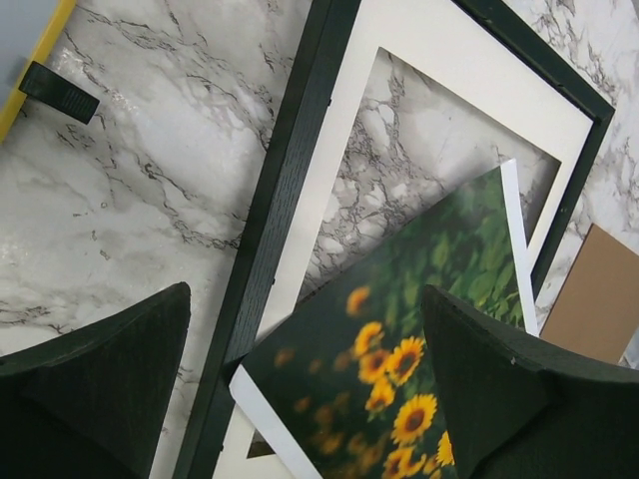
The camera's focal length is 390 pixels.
Q1. Quick one: depth of the spot at pixel (x=59, y=287)?
A1. 211 mm

Q2. Judge whether the spot at pixel (x=280, y=33) lies more than 100 mm away from the camera.
A2. yep

Q3. From the viewpoint of this shot, is the spot at pixel (x=175, y=155) under 110 mm away?
A3. nope

